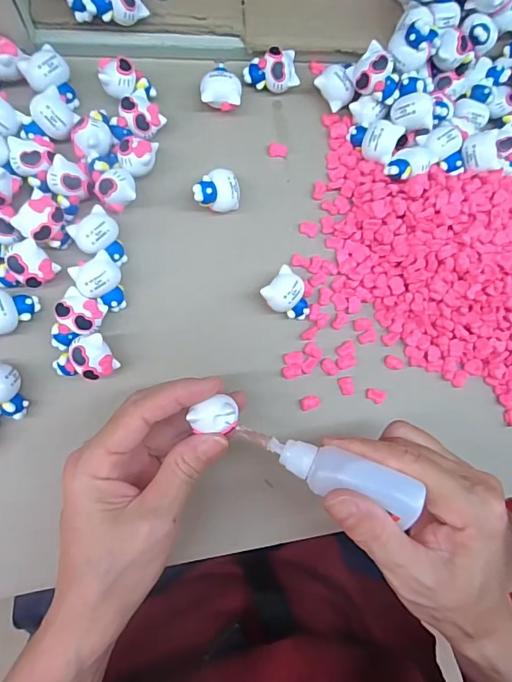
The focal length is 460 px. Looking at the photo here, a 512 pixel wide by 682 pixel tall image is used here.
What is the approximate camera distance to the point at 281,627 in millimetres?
367

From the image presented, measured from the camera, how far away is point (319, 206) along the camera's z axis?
311 millimetres

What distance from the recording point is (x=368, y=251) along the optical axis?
30.0 cm

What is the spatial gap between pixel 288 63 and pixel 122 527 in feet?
0.972

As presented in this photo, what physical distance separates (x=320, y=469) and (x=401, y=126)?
22.4 cm

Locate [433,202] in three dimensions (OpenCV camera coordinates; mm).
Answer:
(111, -87, 285)

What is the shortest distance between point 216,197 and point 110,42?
0.121 metres

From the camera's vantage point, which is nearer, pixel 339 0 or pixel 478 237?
pixel 478 237

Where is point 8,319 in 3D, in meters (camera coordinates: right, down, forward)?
(-0.140, -0.012, 0.258)

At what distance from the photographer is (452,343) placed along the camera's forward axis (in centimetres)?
30.1

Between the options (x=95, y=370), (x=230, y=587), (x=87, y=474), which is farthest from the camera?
(x=230, y=587)

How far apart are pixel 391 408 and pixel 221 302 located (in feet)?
0.439

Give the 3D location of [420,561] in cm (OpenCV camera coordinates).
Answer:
(7.4, 10.0, 20.6)

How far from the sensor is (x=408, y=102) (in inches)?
11.43

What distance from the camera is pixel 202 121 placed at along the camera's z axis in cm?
30.3

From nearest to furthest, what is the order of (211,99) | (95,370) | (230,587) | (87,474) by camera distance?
(87,474), (95,370), (211,99), (230,587)

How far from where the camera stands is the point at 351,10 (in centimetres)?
31.0

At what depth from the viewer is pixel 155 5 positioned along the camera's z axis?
28.6cm

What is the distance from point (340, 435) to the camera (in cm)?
29.8

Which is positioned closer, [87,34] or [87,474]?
[87,474]

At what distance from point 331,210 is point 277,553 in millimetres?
285

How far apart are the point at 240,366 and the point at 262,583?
0.673 ft

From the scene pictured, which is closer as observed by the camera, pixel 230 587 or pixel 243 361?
pixel 243 361
